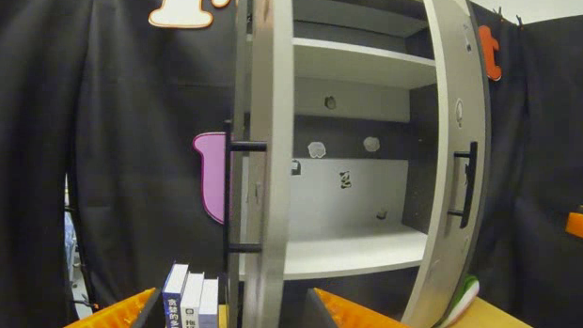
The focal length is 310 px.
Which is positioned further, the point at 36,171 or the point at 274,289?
the point at 36,171

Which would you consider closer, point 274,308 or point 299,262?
point 274,308

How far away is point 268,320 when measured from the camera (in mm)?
217

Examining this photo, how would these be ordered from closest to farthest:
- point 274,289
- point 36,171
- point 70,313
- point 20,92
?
point 274,289 → point 20,92 → point 36,171 → point 70,313

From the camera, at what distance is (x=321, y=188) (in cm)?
76.0

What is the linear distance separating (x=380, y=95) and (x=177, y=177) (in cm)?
60.5

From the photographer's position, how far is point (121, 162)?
68.7cm

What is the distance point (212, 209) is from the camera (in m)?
0.772

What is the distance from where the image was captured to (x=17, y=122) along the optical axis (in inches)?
15.22

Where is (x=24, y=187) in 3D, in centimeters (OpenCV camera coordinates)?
(-52.4, 5.6, 42.3)

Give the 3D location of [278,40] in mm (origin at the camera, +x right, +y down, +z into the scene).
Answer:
(-6, -100, 200)

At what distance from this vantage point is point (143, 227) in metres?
0.723

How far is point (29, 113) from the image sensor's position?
1.377 feet

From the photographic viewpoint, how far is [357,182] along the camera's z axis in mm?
785

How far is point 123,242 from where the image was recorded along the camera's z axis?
70.1 cm

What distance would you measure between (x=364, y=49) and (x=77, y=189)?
0.755 metres

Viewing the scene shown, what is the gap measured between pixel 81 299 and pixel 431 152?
110.4 cm

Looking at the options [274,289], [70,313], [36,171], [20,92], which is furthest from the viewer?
[70,313]

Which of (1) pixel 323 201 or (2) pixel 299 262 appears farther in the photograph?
(1) pixel 323 201

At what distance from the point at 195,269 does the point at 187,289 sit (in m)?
0.255

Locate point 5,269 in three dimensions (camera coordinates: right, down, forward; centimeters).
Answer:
(-53.4, 24.0, 34.3)

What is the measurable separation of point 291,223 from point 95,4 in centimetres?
86.6

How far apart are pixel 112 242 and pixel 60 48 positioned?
1.917 feet
